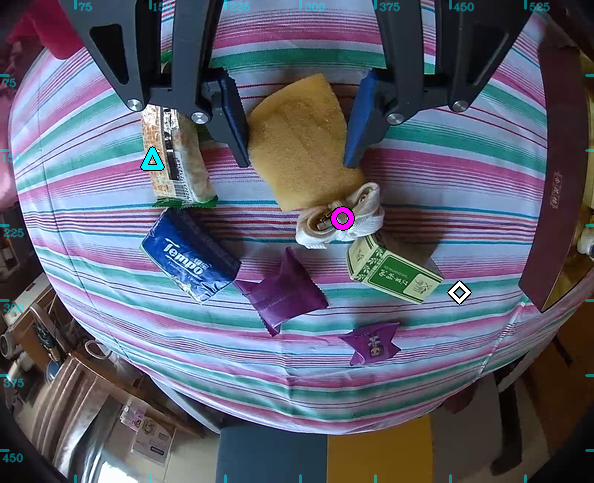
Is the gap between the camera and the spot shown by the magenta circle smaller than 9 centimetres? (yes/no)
No
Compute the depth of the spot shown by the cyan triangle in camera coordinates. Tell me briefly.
I'd say 12.3 centimetres.
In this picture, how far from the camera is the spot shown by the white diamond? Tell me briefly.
Roughly 18.2 centimetres.
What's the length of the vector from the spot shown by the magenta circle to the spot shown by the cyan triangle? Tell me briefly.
Best guess: 12.4 centimetres.
